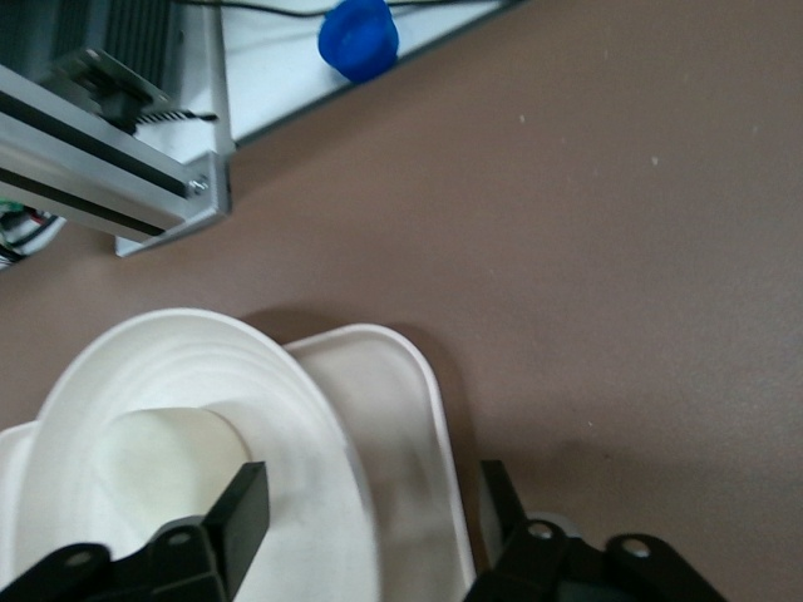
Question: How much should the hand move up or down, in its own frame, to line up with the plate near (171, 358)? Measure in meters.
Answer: Up: 0.025 meters

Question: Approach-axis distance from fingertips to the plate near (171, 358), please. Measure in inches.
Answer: 2.9 inches

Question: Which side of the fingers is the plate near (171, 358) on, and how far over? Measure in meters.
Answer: Left: 0.101 meters

